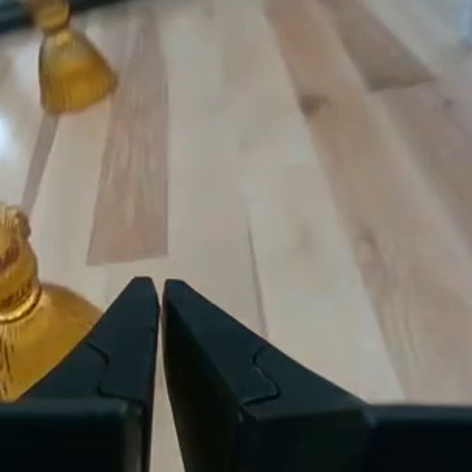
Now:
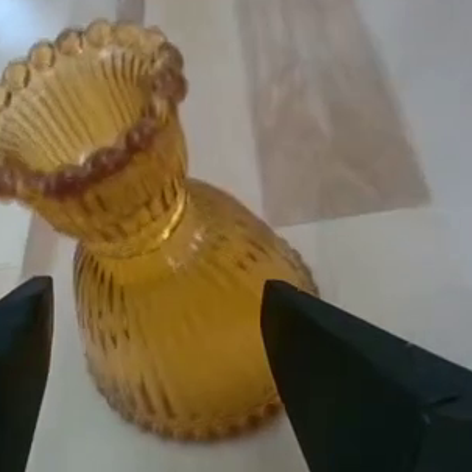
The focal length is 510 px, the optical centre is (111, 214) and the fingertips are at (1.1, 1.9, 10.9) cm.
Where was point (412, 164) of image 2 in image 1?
[165, 237]
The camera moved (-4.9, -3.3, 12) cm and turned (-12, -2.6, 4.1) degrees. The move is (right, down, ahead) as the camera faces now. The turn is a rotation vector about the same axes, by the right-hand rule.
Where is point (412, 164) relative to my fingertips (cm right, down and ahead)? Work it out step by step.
Match in image 1: (165, 237)
Lens distortion: small
With the camera's turn undone = (165, 237) rotated by (12, 2.6, -4.1) degrees = (187, 124)
Parallax in x = 187 - 412 = -225 px
Pixels from centre = 187 - 111 = 76 px
Depth = (focal length · move right - pixels from centre · move ahead) / parallax = (510 · (-4.9) - 76 · 12) / (-225) = (-2499 - 912) / (-225) = -3411 / (-225) = 15.2 cm
Right of the camera = (x - centre x) · depth / focal length = (412 - 111) · 15.2 / 510 = 9.0 cm
Down from the camera = (y - centre y) · depth / focal length = (164 - 214) · 15.2 / 510 = -1.5 cm
From the fingertips = (right, down, depth) - fingertips = (9.0, -1.5, 15.2) - (1.1, 1.9, 10.9) = (7.9, -3.4, 4.3) cm
Would closing now pinch that exact spot? no
